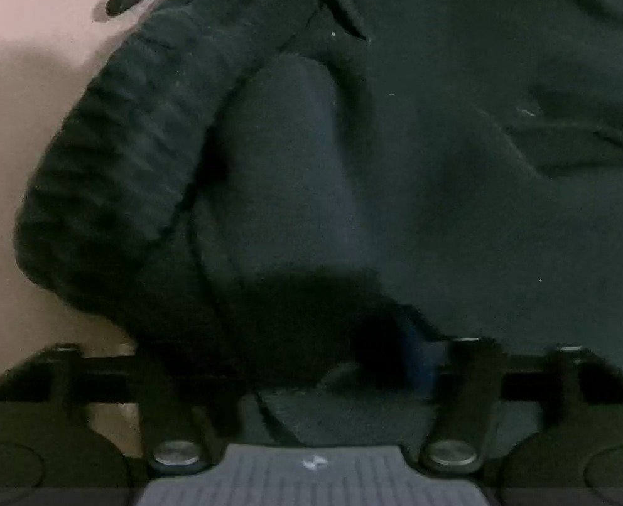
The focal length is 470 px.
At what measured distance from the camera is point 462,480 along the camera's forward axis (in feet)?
0.200

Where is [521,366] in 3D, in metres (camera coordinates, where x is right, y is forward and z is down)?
(0.045, 0.093, 0.025)

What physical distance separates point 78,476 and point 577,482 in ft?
0.244

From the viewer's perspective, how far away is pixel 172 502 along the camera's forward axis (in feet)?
0.186

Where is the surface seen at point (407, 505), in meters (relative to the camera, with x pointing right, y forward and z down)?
(0.013, 0.058, 0.035)

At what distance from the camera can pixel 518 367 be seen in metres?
0.092

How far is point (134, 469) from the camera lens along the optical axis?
6.4 centimetres

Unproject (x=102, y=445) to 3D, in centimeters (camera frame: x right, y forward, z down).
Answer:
(-3.4, 6.5, 3.1)

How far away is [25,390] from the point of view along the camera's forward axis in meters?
0.084

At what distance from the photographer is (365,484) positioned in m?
0.062

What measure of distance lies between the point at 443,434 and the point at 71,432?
2.42 inches

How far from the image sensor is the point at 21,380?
0.084m

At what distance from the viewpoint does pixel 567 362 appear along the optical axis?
91 mm

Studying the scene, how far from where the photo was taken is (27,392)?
8.4 centimetres
